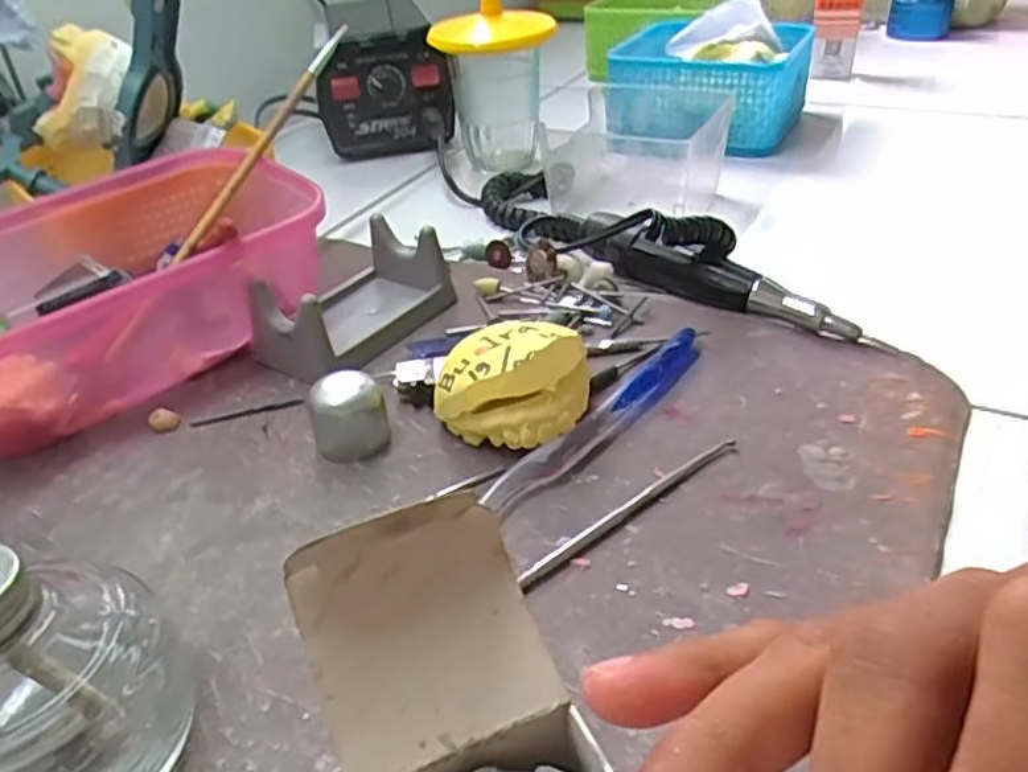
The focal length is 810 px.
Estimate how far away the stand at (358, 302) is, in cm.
40.3
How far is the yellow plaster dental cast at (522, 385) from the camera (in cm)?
32.9
